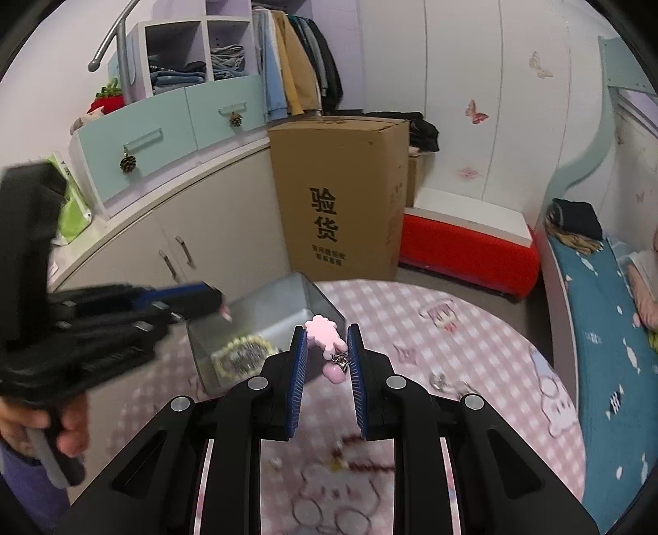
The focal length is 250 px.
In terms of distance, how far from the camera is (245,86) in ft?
2.426

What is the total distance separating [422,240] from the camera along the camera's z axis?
3.864ft

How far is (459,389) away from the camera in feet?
0.725

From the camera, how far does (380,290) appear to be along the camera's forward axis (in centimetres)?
33.9

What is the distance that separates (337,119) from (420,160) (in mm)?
455

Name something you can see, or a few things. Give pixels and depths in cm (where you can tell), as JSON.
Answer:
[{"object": "pale beaded bracelet", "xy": [243, 355]}, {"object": "dangling pink bead", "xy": [334, 373], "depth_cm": 11.2}, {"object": "tin", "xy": [263, 305], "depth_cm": 28.2}]

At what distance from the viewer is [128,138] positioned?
46.8cm

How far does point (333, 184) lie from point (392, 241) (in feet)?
1.190

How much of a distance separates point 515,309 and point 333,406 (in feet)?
4.325

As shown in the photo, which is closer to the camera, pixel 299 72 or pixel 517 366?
pixel 517 366

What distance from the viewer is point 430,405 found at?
2.55 inches

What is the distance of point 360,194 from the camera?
0.799 m

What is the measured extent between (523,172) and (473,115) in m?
0.401

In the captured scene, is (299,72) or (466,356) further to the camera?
(299,72)

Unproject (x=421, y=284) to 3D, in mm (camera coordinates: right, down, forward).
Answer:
(514, 51, 1289)

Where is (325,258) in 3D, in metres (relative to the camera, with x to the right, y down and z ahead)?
(0.005, -0.068, 1.063)

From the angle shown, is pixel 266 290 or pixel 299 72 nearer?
pixel 266 290

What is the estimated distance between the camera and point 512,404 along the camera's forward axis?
192mm
